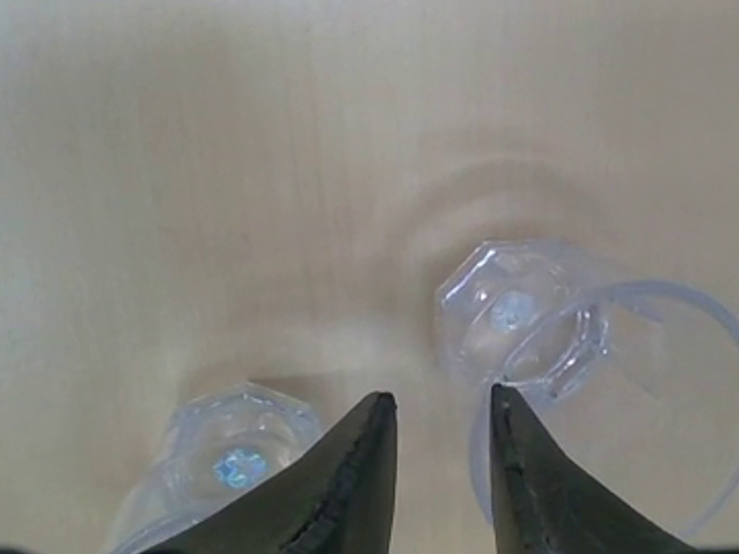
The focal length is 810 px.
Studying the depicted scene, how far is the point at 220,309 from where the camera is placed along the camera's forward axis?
0.21m

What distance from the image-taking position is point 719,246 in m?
0.23

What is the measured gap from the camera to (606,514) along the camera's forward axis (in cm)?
8.4

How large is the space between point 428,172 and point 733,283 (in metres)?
0.10

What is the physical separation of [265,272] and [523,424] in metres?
0.10

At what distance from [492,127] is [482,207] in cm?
2.1

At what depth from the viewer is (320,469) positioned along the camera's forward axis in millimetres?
103

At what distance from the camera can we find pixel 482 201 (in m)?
0.21

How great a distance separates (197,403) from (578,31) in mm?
137

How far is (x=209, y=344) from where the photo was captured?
0.21m

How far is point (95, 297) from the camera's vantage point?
20.3cm

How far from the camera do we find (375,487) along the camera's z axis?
0.13m

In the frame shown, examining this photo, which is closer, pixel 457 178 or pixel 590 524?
pixel 590 524

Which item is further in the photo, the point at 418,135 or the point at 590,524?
the point at 418,135

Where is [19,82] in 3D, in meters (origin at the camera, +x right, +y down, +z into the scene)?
(-0.075, -0.042, 0.186)

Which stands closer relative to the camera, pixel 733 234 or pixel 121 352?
pixel 121 352

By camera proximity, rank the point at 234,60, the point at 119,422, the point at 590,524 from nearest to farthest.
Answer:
the point at 590,524, the point at 234,60, the point at 119,422

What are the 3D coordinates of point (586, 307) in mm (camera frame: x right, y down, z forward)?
(61, 9, 224)

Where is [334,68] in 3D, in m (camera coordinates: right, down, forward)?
(-0.008, -0.050, 0.197)

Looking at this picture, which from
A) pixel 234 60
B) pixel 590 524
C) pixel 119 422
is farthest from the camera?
pixel 119 422

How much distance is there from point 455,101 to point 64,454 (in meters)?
0.13

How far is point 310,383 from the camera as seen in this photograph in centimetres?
22.0
